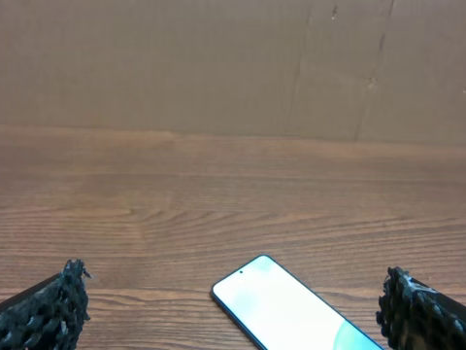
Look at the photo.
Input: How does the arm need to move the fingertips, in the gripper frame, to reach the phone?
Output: 3.7 centimeters right, 15.8 centimeters down, 12.5 centimeters forward
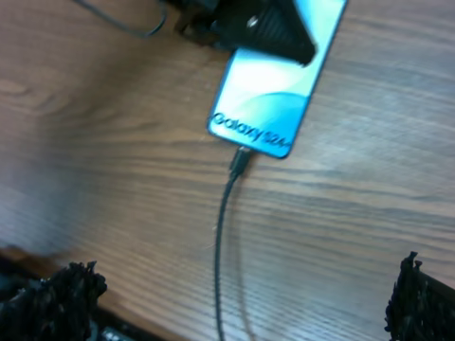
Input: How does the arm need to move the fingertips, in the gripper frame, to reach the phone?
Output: 1.6 centimeters right, 2.8 centimeters up, 19.6 centimeters forward
